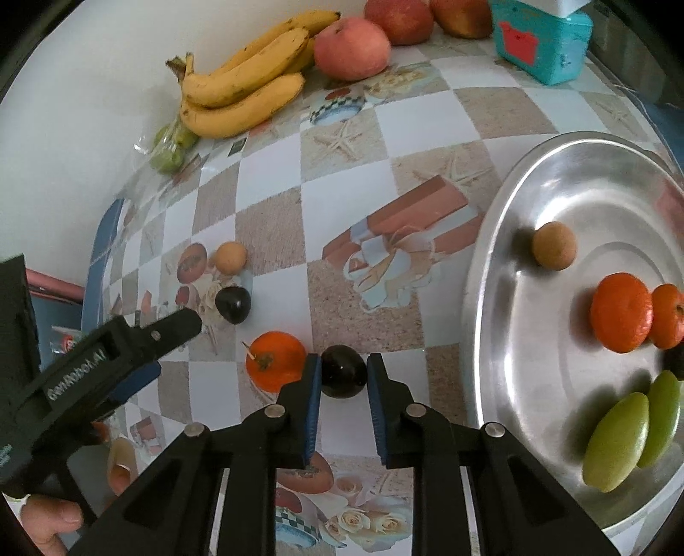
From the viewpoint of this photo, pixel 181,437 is 6.1 centimeters away.
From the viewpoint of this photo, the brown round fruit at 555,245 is 9.6 centimeters away.
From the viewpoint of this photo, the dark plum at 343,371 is 12.7 centimeters away.
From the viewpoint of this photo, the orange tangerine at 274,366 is 13.5 centimeters away.
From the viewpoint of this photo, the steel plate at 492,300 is 10.4 centimeters away.
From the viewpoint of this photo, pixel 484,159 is 13.4 centimeters away.
